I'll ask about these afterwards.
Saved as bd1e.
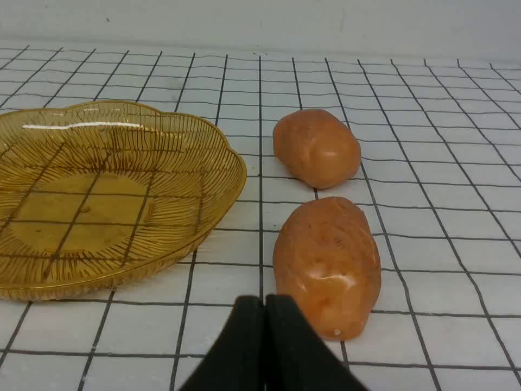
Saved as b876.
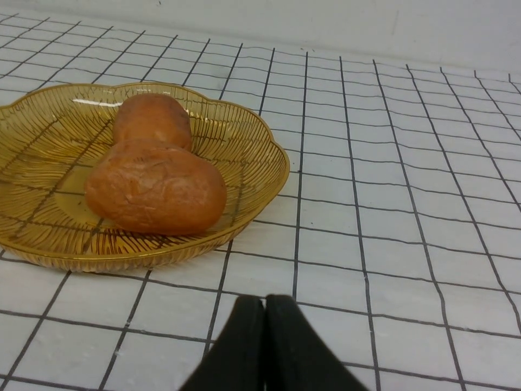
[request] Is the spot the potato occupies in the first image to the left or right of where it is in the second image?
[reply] right
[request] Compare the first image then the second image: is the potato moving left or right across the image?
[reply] left
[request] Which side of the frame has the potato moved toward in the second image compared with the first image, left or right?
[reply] left
